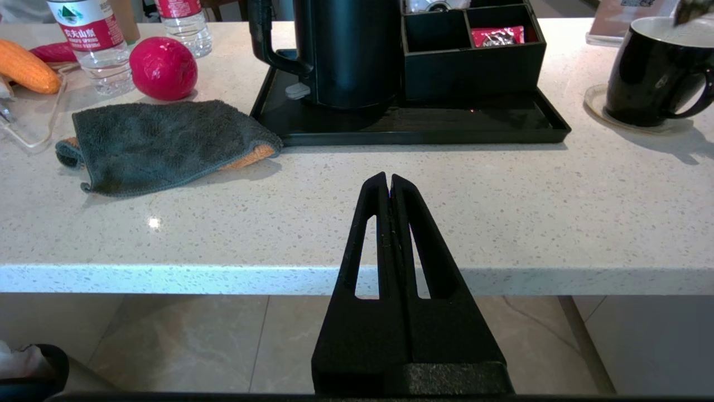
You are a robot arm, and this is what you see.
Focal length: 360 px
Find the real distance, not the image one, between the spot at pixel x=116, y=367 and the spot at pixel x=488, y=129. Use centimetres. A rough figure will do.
~132 cm
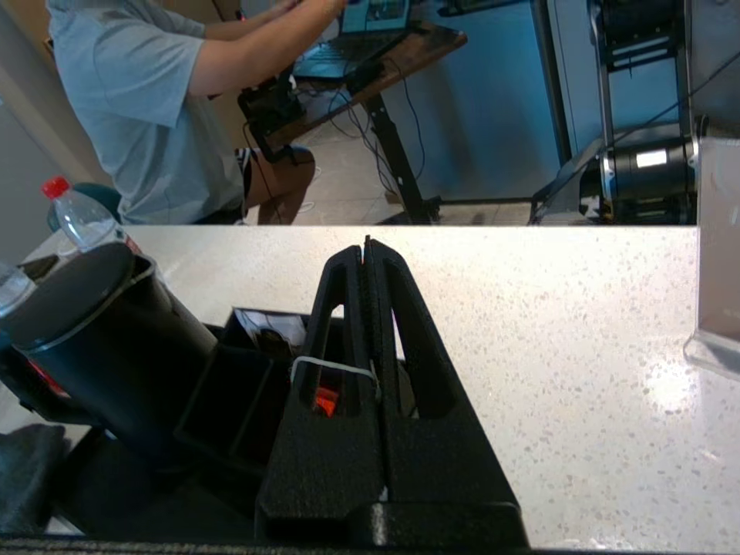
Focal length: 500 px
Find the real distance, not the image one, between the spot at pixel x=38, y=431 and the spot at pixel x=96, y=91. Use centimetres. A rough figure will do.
~73 cm
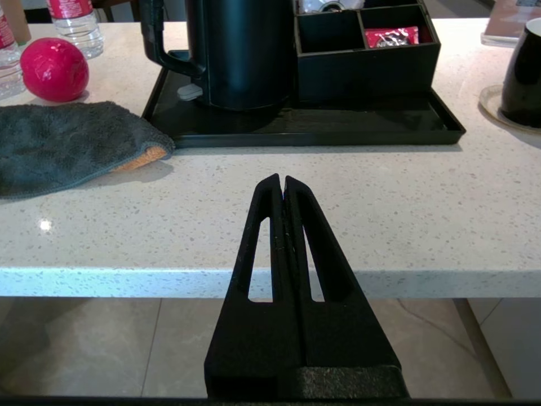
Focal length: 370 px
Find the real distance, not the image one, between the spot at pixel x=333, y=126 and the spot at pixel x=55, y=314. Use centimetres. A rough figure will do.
~124 cm
